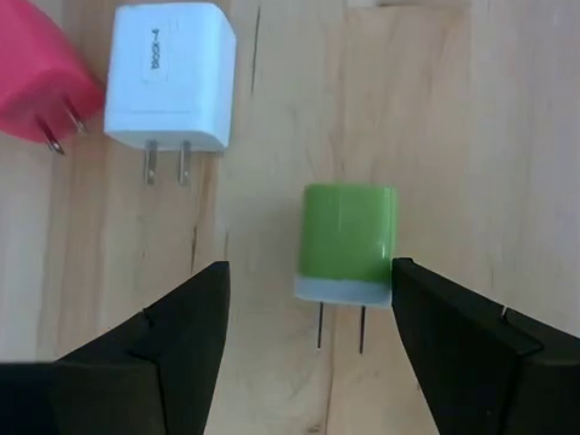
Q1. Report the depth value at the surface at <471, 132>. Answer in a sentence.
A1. Along the camera's viewing axis, the surface at <471, 132> is 14.7 centimeters out.

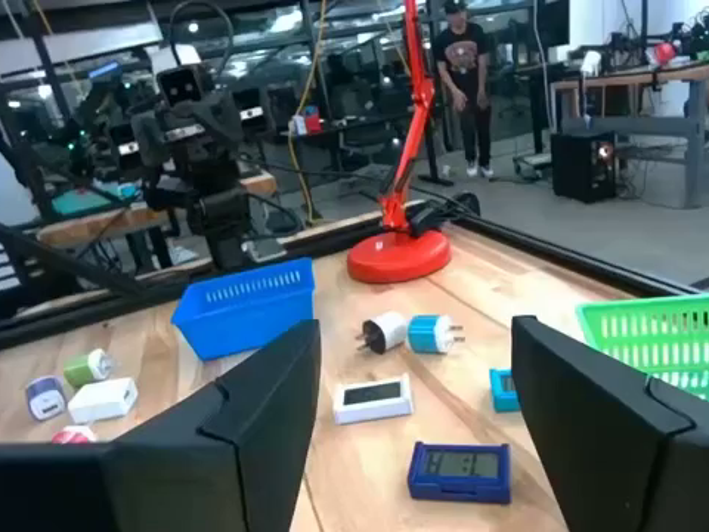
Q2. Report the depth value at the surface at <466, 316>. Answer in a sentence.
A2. Along the camera's viewing axis, the surface at <466, 316> is 50.2 centimeters out.

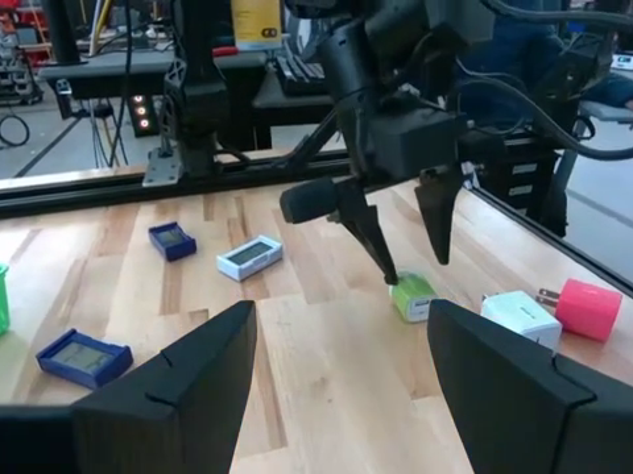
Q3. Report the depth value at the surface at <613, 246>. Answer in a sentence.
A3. Along the camera's viewing axis, the surface at <613, 246> is 203.5 centimeters out.

